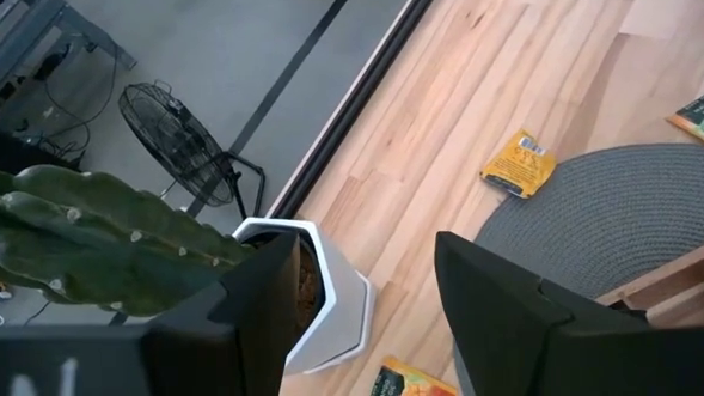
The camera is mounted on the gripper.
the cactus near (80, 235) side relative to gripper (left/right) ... left
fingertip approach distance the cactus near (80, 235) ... 2 in
